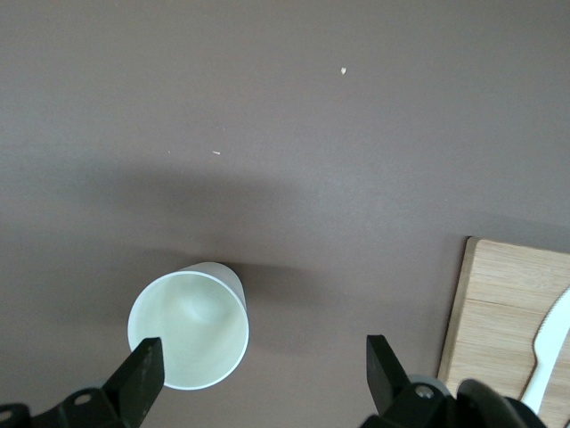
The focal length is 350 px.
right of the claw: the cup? no
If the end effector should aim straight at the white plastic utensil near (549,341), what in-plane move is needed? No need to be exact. right by 24 cm; down by 6 cm
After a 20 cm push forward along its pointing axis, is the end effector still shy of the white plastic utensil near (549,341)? no
